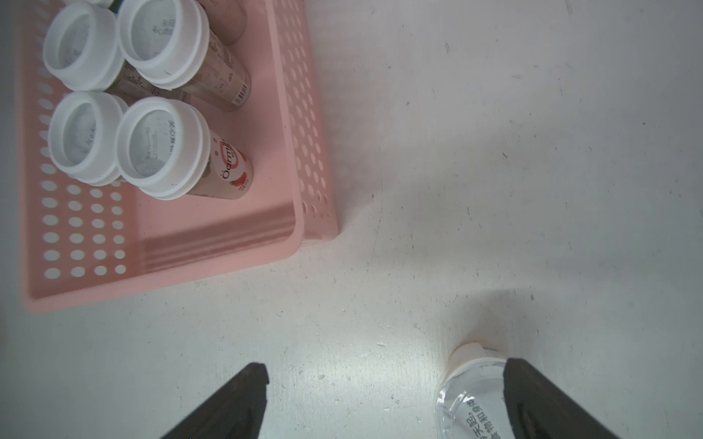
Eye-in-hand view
Which horizontal side of the lid @ (86,116) does the robot's hand occupy in the photo?
A: right
B: left
A

If the goal is alignment with the salmon-pink basket @ (108,243), is the correct sideways move for the gripper right or left?
A: left
B: right
A

To get to the salmon-pink basket @ (108,243), what vertical direction in the photo does the lid @ (86,116) need to move in?
A: up
B: down
B

